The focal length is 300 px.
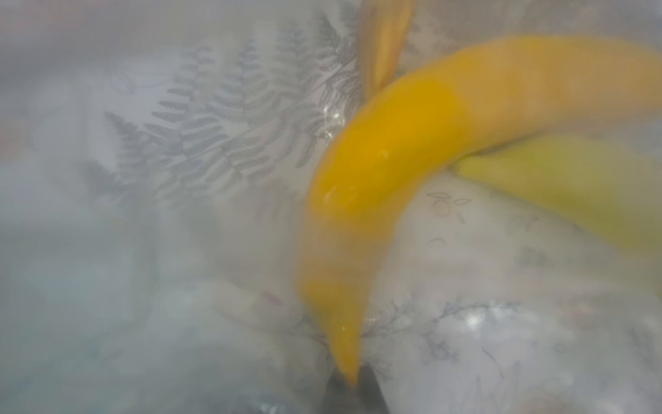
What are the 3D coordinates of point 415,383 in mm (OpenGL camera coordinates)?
(30, -59, -103)

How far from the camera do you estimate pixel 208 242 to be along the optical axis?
0.353ft

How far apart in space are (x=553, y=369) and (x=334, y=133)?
0.121 meters

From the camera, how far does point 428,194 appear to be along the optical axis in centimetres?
11.9

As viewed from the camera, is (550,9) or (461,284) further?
(550,9)

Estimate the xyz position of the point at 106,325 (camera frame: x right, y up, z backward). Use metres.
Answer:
(-0.071, -0.036, -0.099)

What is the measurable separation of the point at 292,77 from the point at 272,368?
104 millimetres

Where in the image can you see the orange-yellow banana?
[402,147]

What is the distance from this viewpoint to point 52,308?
9.9cm

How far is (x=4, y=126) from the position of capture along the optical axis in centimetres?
11.0

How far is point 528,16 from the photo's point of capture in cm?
14.5

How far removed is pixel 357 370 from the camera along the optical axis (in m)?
0.092

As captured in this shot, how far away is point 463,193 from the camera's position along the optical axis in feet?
0.395

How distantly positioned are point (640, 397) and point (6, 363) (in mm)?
222

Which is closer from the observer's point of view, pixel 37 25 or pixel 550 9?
pixel 37 25

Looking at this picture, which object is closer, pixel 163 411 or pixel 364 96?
pixel 163 411

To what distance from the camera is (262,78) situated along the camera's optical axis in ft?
0.407

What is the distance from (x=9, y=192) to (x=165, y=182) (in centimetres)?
4.8
